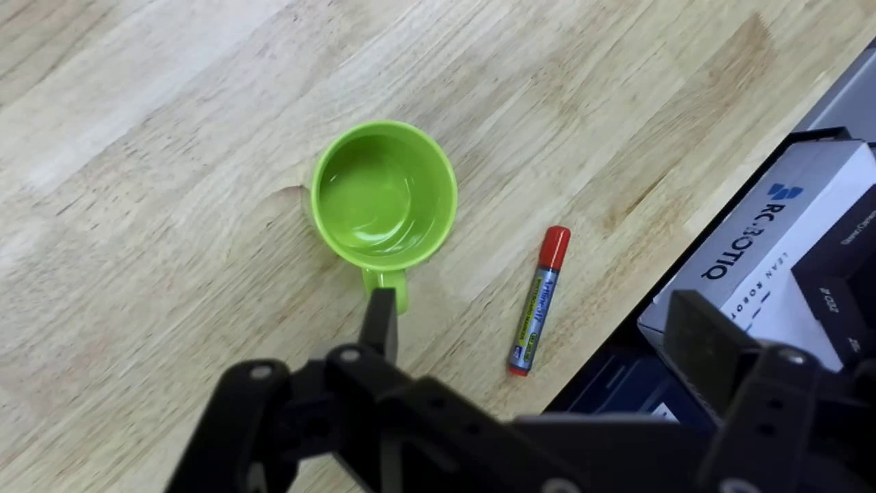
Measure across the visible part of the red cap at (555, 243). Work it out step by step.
Actual span: about 3.7 cm
Endpoints: (548, 268), (560, 226)
Span in pixels = sqrt((560 - 548)^2 + (268 - 226)^2) = 44 px
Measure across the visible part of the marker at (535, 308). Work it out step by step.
Actual span: about 12.8 cm
Endpoints: (516, 374), (560, 226)
Span in pixels = sqrt((560 - 516)^2 + (374 - 226)^2) = 154 px
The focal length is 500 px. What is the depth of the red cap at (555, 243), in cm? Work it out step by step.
Distance from the camera = focal length * actual span / span in pixels = 500 * 3.7 / 44 = 42.0 cm
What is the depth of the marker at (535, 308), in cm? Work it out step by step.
Distance from the camera = focal length * actual span / span in pixels = 500 * 12.8 / 154 = 41.6 cm
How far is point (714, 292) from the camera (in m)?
0.720
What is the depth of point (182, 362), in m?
0.346
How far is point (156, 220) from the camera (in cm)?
33.4
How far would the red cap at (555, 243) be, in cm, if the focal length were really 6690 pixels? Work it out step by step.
Distance from the camera = focal length * actual span / span in pixels = 6690 * 3.7 / 44 = 562.6 cm
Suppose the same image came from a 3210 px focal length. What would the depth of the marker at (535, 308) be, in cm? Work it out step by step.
Distance from the camera = focal length * actual span / span in pixels = 3210 * 12.8 / 154 = 266.8 cm
